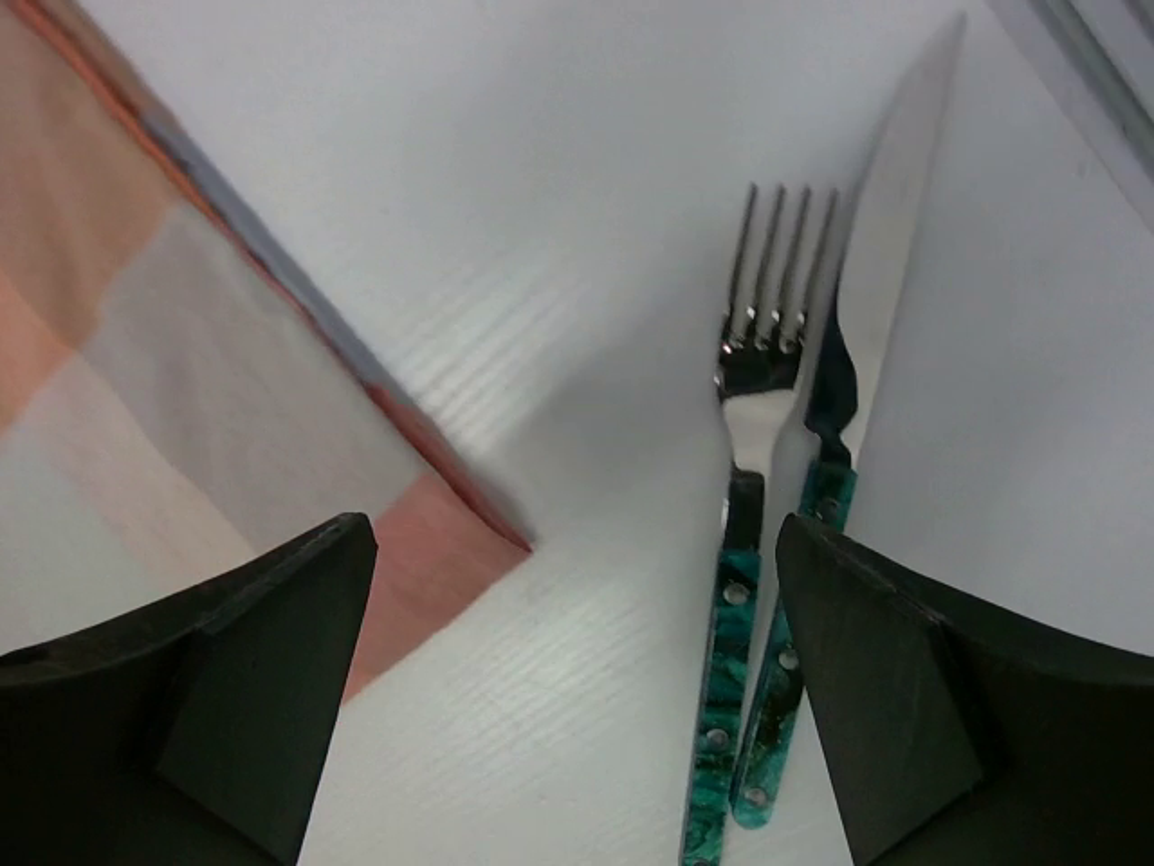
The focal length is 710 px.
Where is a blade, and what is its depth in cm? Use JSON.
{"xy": [888, 199], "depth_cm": 18.9}
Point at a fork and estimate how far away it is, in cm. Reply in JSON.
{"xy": [763, 323], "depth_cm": 19.7}
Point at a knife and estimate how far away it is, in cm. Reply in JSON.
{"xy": [855, 341], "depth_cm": 19.5}
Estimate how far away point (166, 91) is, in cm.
20.4
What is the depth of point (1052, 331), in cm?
19.2
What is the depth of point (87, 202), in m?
0.210
